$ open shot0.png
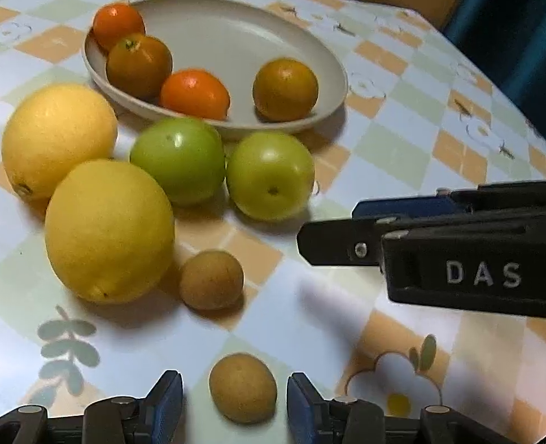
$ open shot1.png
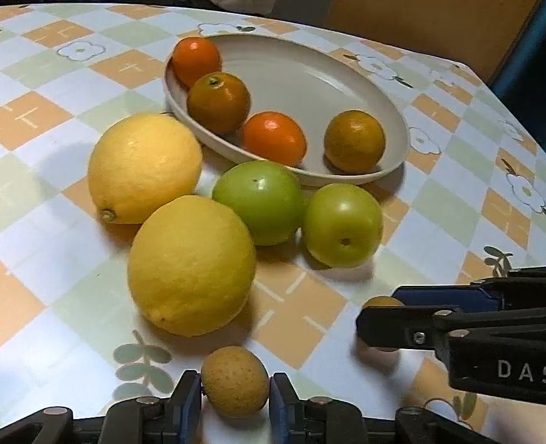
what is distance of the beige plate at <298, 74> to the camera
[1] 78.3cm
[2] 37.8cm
2
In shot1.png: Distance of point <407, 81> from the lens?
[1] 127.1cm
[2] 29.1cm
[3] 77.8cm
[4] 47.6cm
4
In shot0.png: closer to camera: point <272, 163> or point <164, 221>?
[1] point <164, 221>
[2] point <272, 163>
1
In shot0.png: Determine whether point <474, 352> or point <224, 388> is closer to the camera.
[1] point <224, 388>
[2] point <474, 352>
1
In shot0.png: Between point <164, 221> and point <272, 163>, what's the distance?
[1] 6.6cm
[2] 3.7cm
1
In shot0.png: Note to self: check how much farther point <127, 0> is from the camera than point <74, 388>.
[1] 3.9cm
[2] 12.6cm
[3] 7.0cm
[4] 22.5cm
4
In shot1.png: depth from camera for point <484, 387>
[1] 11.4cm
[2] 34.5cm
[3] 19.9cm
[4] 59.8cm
1
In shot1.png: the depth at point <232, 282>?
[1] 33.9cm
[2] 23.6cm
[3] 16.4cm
3
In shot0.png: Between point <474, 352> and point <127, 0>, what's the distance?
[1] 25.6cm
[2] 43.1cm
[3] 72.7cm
2
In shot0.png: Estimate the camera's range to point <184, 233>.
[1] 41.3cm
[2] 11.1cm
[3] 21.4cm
3
